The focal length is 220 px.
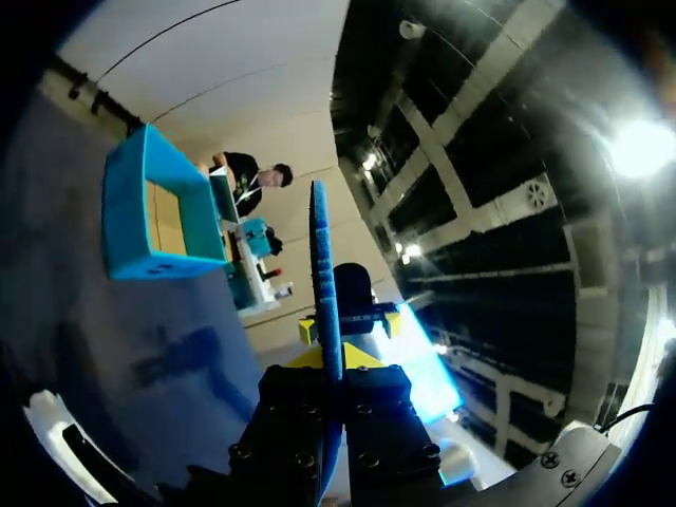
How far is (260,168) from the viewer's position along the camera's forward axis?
2375mm

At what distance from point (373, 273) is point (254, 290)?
1213 millimetres

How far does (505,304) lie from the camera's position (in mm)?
3224

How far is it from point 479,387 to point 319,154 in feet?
19.968

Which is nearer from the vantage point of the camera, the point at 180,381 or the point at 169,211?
the point at 180,381

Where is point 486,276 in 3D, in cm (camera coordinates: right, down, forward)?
(286.3, 33.1, 355.4)

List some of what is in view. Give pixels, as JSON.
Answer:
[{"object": "insole", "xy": [321, 285]}]

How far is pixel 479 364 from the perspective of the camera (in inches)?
157.56

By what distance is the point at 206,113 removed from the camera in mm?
1453

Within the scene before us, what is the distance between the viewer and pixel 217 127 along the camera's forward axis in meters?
1.695

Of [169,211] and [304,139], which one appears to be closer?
[169,211]

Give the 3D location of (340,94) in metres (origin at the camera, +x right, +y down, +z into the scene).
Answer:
(0.104, -3.628, 3.966)

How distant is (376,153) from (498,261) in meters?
3.922

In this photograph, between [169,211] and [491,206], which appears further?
[491,206]

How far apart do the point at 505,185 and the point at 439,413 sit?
3297 millimetres

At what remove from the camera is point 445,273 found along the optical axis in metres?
4.629

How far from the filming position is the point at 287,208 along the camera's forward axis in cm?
253.9

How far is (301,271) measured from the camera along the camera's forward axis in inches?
91.12
